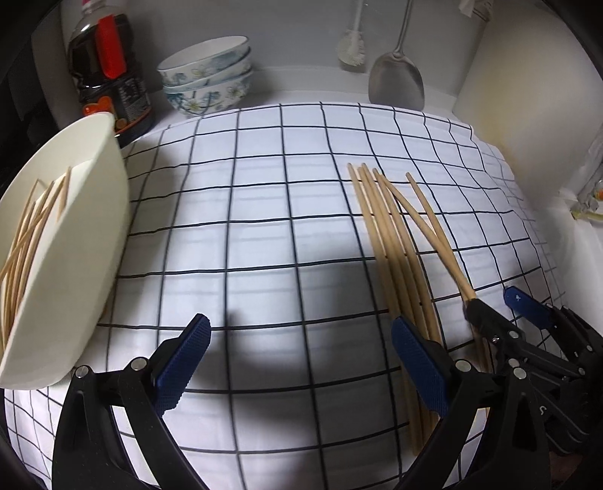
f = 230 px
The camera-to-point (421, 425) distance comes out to 10.0 cm.
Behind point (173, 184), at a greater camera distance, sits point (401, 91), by 5.2 cm.
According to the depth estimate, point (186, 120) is 22.0 cm from the camera.
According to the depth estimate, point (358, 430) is 10.1 cm from the camera.
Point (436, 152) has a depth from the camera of 23.5 cm.
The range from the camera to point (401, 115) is 23.7 cm.
